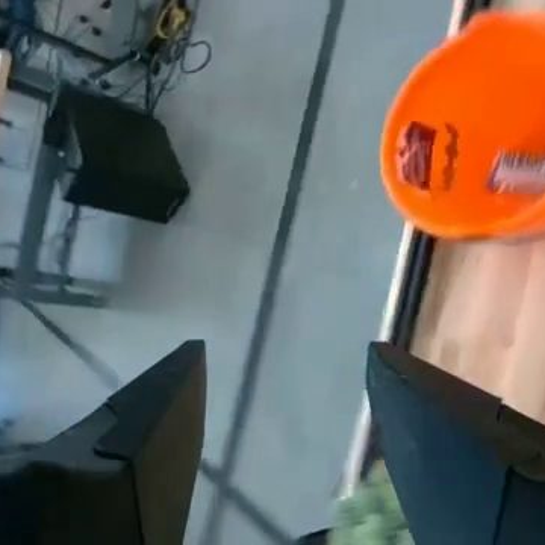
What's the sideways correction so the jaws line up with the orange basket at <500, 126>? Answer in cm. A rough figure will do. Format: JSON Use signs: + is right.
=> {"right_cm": 22}
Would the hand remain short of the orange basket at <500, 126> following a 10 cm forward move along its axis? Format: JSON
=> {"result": true}
